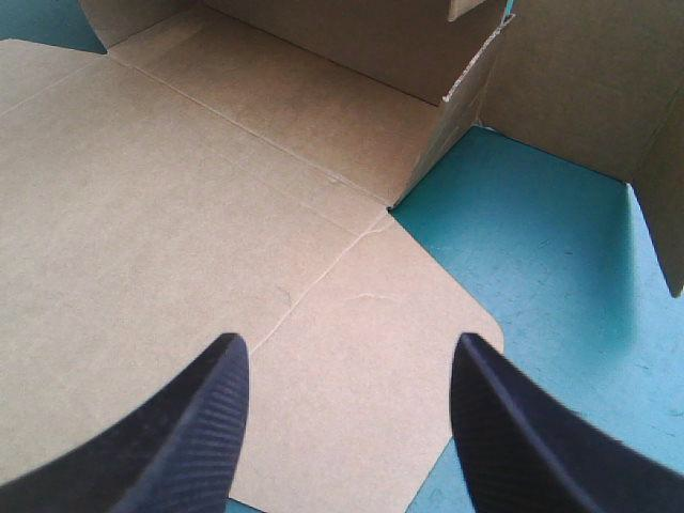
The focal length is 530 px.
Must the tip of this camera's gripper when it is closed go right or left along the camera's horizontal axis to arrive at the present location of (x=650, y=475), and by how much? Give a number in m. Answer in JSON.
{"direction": "right", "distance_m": 0.038}

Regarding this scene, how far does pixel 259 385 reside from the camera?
0.253 meters

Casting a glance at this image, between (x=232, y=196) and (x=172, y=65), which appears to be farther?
(x=172, y=65)

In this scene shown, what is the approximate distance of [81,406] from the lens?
248 millimetres

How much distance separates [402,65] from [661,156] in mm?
171

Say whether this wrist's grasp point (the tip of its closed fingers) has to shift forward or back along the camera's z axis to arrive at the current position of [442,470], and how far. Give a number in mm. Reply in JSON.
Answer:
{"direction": "forward", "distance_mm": 105}

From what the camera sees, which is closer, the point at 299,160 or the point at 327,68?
the point at 299,160

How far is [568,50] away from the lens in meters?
0.290

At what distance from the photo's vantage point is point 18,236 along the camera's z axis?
0.310 metres

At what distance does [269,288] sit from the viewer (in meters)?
0.286

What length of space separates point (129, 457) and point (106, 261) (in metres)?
0.250

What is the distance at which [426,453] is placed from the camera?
0.233m

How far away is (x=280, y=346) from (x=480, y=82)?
0.189 m

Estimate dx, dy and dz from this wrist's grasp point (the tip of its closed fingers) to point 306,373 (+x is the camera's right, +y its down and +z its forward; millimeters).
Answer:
(-18, 37, 134)

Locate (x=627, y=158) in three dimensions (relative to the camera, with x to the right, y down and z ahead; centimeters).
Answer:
(16.9, -4.3, 31.4)

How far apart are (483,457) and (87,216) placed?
11.34 inches

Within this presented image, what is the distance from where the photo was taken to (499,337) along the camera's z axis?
0.874 feet

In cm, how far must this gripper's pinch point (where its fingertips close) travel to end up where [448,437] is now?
13.7

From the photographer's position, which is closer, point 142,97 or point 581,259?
point 581,259

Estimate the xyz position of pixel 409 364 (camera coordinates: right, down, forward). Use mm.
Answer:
(34, 65, 258)

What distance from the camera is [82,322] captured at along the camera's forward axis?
0.275 meters

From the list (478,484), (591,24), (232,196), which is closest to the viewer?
(478,484)

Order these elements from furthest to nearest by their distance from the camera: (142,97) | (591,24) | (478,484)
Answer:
(142,97)
(591,24)
(478,484)

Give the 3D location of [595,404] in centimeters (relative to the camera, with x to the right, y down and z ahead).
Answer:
(11.7, 8.0, 24.5)

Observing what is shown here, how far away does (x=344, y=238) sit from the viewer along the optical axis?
0.306 metres

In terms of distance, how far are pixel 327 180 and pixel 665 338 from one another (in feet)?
0.663
